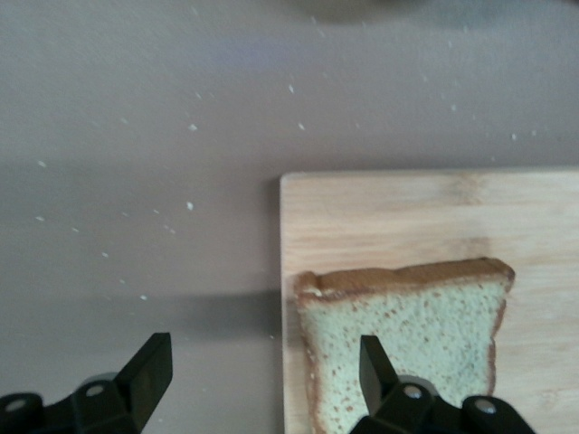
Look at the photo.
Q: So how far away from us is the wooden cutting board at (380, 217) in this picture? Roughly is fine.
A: Depth: 7 inches.
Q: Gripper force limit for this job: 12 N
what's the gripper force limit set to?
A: 12 N
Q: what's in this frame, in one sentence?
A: A slice of bread sits on a light wooden board on a grey surface, with black gripper fingers at the bottom edge.
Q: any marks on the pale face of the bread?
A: Yes, it has small reddish-brown specks scattered over it.
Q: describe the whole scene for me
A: The camera looks at a grey surface dotted with small pale crumbs or flecks. A light wooden board fills the lower right, with a brown-crusted slice of bread on it. Two black gripper fingers poke in from the bottom edge.
